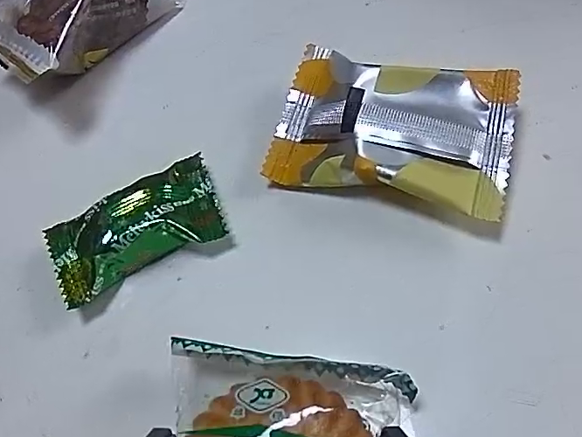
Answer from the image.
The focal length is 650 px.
Prompt: Which way should the green candy at (172, 210) slide to reach the farther side edge of the photo, right or left?
(1) left
(2) right
Response: (2)

Prompt: Between saying the green candy at (172, 210) is on the photo's right and saying it is on the photo's left, which is the mistake, the second or the first?
(1) the first
(2) the second
Response: (1)

